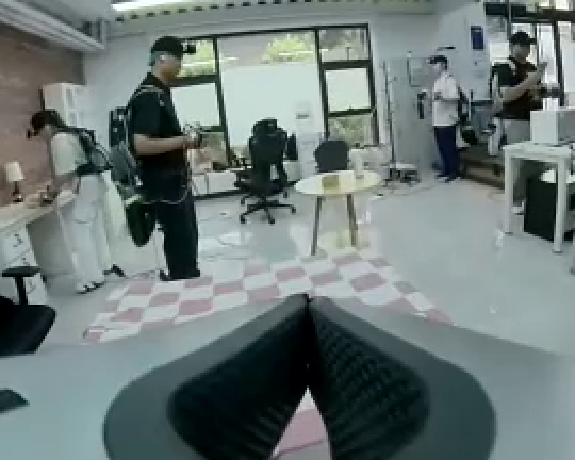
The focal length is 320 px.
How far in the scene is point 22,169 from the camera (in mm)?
3310

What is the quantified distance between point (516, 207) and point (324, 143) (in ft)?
8.42

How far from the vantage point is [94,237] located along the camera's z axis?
123.16 inches

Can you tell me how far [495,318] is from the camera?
78.39 inches

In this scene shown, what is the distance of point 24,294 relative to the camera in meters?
1.75

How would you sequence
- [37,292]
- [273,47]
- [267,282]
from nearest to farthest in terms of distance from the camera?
[267,282] < [37,292] < [273,47]

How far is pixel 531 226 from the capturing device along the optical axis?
2.71 m

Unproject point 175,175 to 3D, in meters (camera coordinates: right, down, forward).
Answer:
(-0.755, -0.343, 2.116)

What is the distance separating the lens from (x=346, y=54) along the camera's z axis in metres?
5.43

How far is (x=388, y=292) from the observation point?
34.35 inches

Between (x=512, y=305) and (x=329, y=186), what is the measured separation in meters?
1.58

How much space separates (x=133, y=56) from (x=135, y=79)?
16.82 inches

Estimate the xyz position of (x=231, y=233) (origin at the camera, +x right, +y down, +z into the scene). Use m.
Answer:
(-0.710, 0.051, 4.146)

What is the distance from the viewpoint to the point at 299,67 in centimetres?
549.1

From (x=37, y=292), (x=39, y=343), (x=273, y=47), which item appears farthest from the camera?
(x=273, y=47)

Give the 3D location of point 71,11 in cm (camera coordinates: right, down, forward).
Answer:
(-337.2, -306.5, 365.9)

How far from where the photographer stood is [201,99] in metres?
5.59

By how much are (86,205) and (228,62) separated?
149.93 inches

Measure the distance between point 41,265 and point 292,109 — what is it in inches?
183.72

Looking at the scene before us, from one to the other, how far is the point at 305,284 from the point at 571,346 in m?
1.81

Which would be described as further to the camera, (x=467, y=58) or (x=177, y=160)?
(x=467, y=58)

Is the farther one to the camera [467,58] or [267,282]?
[467,58]

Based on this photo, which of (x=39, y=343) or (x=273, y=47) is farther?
(x=273, y=47)
